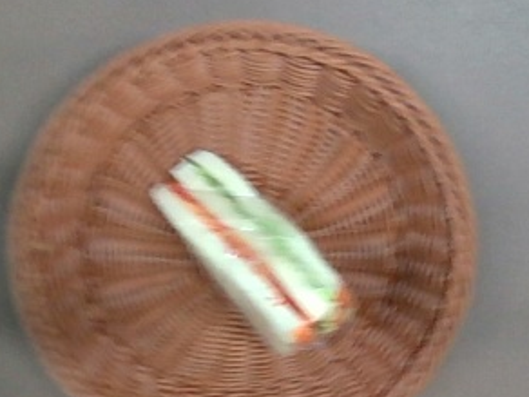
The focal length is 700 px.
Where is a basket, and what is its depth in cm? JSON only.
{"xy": [314, 116], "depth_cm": 46.0}
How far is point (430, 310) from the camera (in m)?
0.472
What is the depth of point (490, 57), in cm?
46.0
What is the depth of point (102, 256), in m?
0.489
